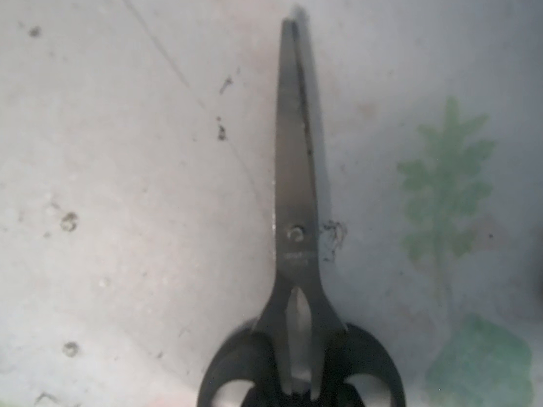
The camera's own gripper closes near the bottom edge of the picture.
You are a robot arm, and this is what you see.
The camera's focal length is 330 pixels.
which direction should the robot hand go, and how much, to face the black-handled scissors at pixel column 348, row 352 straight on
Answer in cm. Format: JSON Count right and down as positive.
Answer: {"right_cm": 1.4, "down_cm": -2.1}
